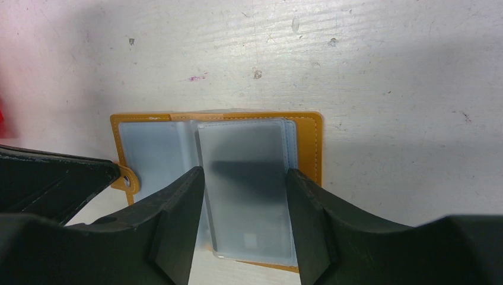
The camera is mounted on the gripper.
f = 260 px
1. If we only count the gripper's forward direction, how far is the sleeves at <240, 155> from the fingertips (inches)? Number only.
0.5
